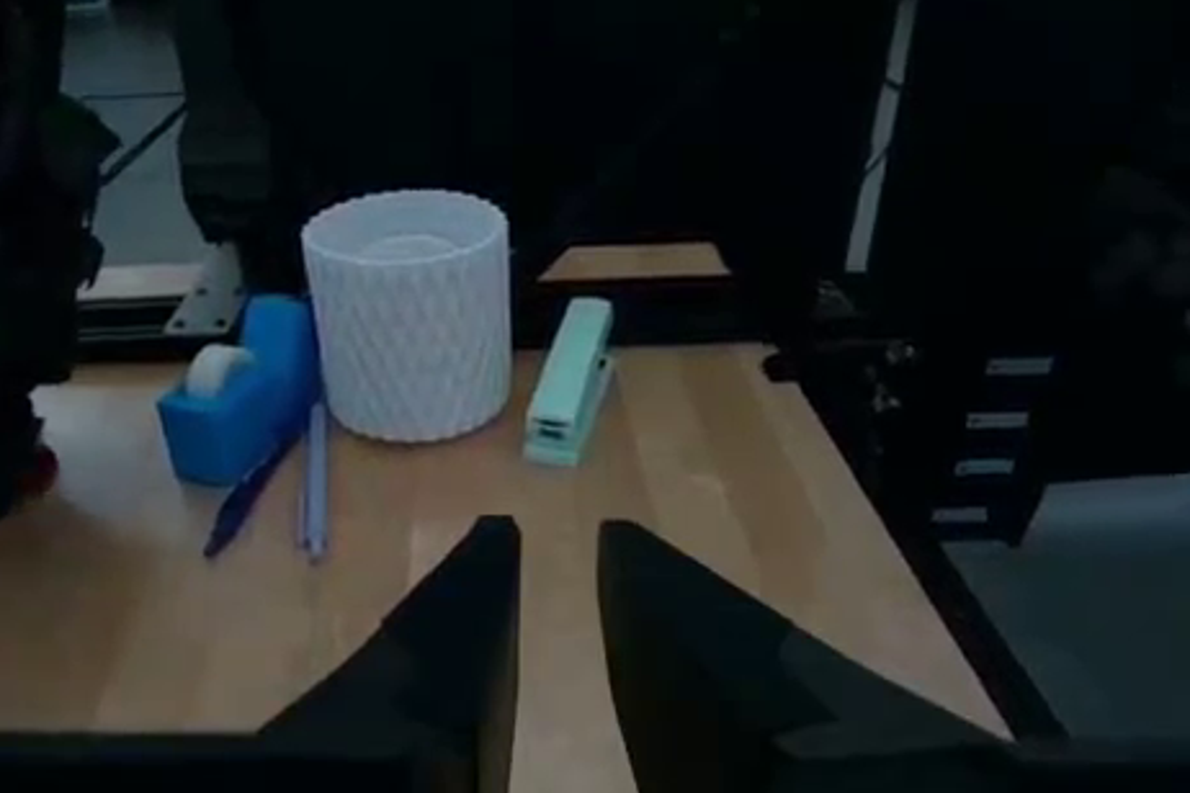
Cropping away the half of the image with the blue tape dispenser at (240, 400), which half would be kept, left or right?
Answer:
right
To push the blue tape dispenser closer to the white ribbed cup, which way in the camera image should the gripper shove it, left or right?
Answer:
right
